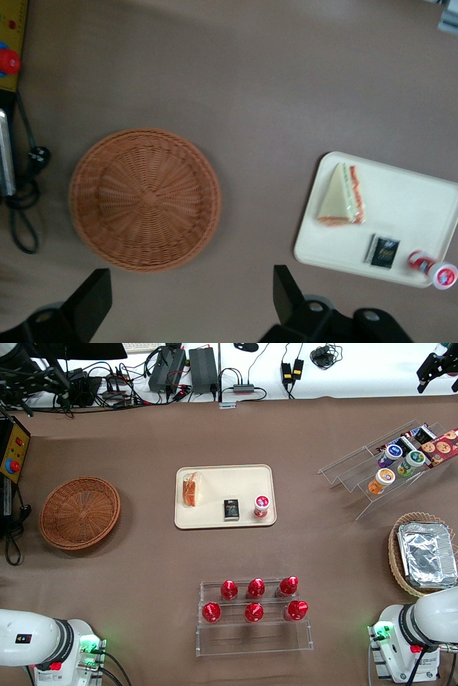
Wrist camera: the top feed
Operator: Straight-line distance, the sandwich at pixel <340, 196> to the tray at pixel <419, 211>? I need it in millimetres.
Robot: 213 mm
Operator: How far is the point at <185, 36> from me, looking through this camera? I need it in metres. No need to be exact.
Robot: 0.56 m
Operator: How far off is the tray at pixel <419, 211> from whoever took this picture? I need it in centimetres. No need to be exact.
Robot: 66 cm
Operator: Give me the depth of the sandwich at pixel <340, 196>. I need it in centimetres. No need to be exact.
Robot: 62 cm
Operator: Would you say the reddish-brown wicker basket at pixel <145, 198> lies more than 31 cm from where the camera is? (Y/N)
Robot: Y
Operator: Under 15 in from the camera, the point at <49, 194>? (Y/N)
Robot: N
